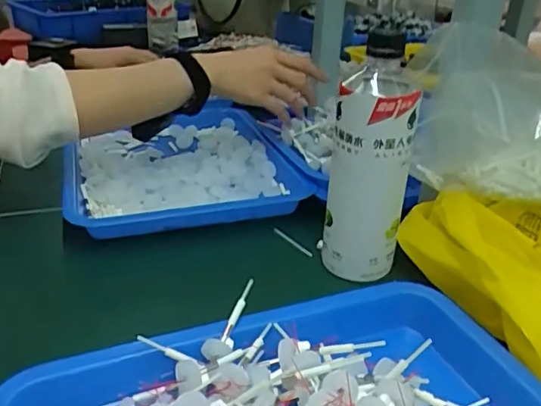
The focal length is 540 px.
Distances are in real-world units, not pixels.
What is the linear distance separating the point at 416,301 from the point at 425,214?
127 millimetres

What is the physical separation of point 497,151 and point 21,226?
48.7 cm

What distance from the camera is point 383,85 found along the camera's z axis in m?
0.459

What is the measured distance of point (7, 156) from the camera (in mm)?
528

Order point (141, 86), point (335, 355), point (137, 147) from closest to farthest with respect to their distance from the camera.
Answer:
1. point (335, 355)
2. point (141, 86)
3. point (137, 147)

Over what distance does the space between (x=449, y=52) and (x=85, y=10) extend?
3.549ft

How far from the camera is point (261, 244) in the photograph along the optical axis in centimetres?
54.6

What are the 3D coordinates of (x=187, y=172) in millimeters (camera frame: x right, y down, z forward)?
(-102, -37, 660)

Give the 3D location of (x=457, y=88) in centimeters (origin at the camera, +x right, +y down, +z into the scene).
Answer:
(14.9, -9.2, 43.3)

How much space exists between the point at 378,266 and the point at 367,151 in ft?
0.379

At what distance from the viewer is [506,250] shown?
0.411 meters

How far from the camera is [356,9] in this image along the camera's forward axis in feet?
2.626

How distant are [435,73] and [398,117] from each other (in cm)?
7.4

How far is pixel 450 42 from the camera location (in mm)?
459

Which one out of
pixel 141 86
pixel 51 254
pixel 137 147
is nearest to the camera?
pixel 51 254

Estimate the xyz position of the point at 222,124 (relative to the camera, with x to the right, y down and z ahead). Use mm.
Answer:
(-75, -122, 842)

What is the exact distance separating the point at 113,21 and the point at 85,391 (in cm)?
117.4

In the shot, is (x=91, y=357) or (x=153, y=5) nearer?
(x=91, y=357)

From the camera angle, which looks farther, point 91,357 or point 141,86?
point 141,86

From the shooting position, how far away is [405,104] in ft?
1.398

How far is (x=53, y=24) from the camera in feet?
4.183

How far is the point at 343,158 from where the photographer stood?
45.9 cm
